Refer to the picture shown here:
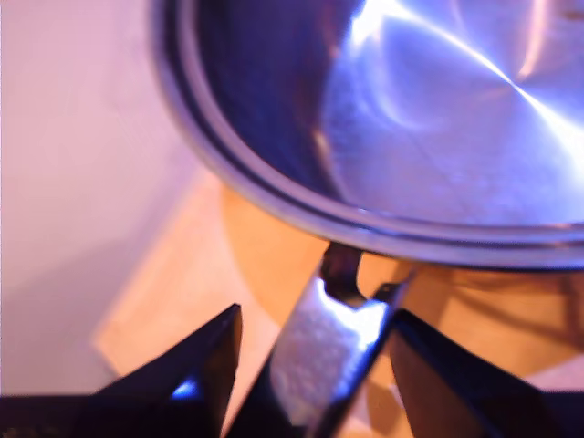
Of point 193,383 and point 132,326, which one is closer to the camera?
point 193,383

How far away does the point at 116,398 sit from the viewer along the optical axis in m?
0.073

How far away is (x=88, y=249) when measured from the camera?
0.327 metres

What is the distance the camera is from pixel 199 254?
0.911 feet

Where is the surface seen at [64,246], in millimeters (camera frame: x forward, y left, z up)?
(324, 186, -15)

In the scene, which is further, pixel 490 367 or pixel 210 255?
pixel 210 255

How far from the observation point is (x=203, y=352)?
9.8cm

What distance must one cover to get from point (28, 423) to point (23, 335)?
32.7 centimetres

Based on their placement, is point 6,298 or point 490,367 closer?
point 490,367

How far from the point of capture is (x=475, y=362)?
9.1 cm

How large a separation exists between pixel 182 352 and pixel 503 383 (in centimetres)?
7.0

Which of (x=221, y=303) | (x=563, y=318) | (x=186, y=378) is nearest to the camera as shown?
(x=186, y=378)

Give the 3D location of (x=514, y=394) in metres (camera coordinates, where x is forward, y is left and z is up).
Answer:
(0.073, -0.037, -0.030)

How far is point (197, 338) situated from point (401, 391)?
0.190 ft

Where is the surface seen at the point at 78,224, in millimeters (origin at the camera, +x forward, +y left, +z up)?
(325, 176, 3)

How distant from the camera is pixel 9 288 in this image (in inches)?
12.62

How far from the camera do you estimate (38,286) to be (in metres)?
0.323

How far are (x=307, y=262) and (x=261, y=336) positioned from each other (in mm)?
50

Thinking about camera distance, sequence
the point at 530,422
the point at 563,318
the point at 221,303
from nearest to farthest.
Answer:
1. the point at 530,422
2. the point at 563,318
3. the point at 221,303

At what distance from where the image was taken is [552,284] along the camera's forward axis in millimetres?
191

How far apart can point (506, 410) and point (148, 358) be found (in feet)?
0.806

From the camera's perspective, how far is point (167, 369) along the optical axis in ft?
0.295
